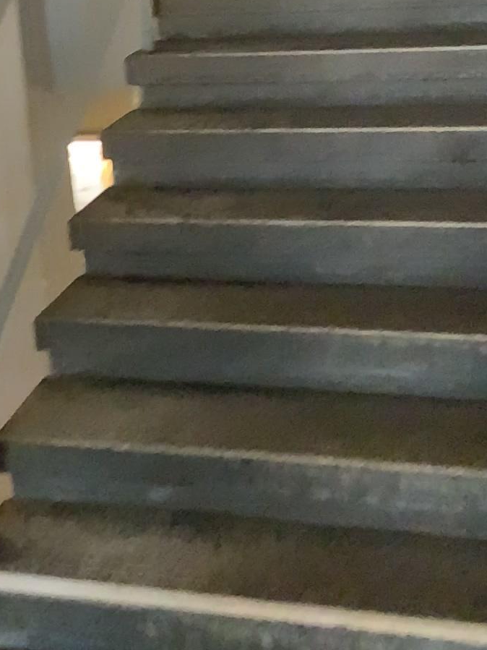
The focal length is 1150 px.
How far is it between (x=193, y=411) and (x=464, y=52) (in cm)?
138

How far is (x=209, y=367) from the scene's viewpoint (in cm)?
267

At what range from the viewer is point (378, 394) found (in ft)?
8.39

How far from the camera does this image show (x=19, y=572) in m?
2.35

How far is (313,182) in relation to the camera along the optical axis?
295 centimetres

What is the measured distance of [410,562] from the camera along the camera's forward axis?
233 cm

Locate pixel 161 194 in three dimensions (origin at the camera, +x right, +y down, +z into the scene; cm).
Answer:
(-22, -35, 305)

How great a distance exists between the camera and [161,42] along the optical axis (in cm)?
353

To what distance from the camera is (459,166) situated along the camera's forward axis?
9.55 feet

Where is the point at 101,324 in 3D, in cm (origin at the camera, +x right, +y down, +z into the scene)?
(-34, 0, 276)

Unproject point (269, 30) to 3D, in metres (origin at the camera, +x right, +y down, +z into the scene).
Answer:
(0.08, -0.89, 3.45)

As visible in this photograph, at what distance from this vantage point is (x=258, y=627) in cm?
223

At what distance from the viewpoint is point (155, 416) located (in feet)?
8.42
